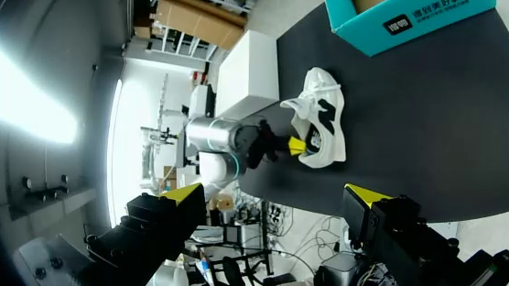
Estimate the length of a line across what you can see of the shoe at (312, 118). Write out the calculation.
Physical size ≈ 13.9 cm
Edges: (292, 124), (342, 110)
Size in the image = √((342 - 292)² + (124 - 110)²) = 52 px
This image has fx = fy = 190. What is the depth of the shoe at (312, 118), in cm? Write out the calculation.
Depth = focal length · physical size / size in the image = 190 · 13.9 / 52 = 50.8 cm
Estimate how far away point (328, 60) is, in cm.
57.3
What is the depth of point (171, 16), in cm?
286.4
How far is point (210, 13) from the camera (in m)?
3.030
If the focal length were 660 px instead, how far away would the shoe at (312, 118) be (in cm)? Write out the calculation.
Depth = focal length · physical size / size in the image = 660 · 13.9 / 52 = 176.4 cm
